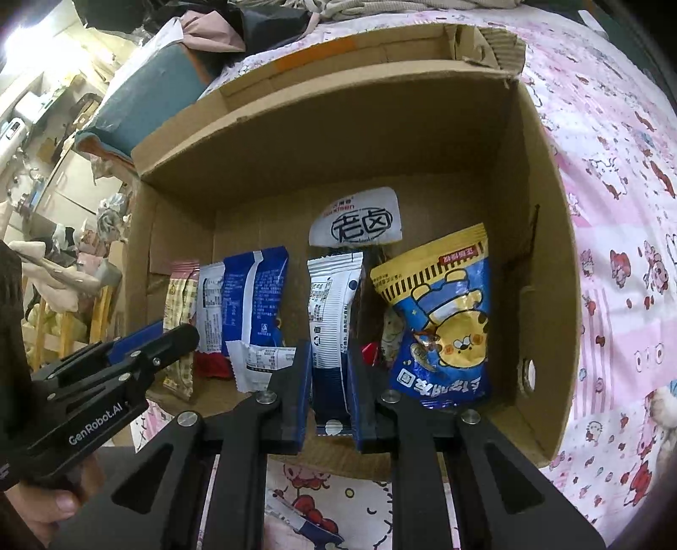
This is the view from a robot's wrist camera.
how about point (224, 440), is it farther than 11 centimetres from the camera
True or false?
False
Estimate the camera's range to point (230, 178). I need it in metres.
About 0.194 metres
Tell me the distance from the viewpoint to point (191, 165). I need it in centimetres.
About 16.5 centimetres
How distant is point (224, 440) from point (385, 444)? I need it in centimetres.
About 4.5 centimetres
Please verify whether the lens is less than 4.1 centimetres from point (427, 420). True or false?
False
